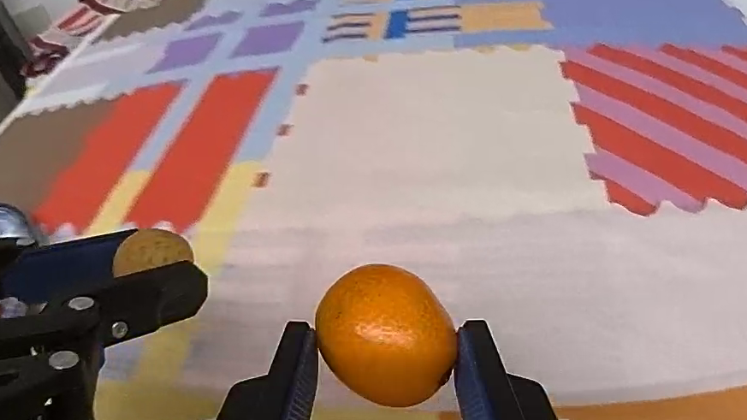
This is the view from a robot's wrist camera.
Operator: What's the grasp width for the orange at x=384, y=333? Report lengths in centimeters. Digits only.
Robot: 3
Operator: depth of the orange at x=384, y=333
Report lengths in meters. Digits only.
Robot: 0.11
